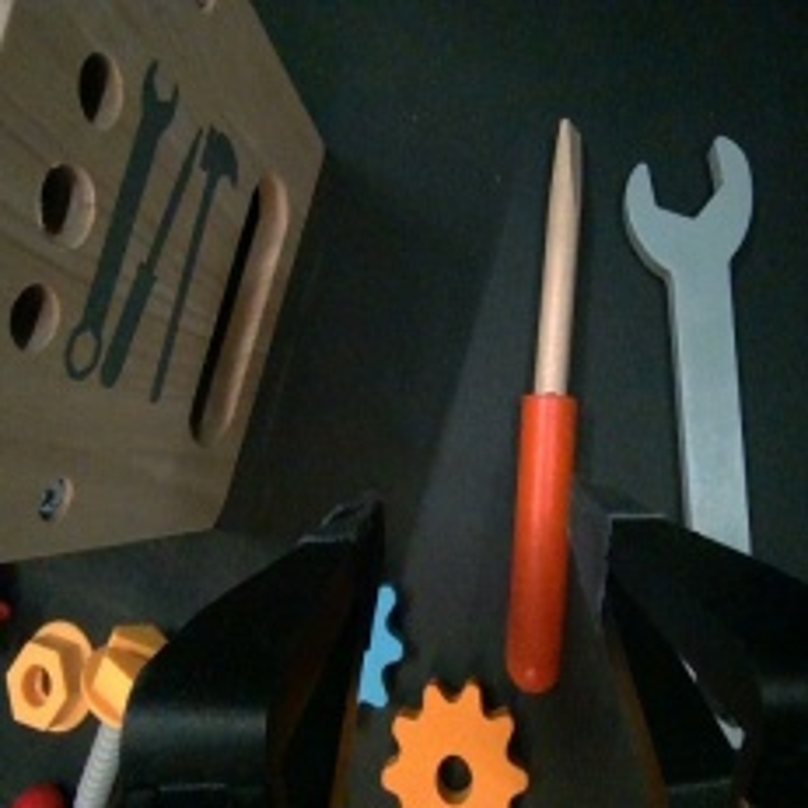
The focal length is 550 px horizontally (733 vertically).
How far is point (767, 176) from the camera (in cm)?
19.1
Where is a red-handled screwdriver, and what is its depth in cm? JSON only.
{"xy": [540, 575], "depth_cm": 18.0}
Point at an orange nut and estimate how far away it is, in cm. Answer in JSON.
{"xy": [43, 676], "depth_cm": 22.2}
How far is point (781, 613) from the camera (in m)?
0.079
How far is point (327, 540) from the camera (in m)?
0.115
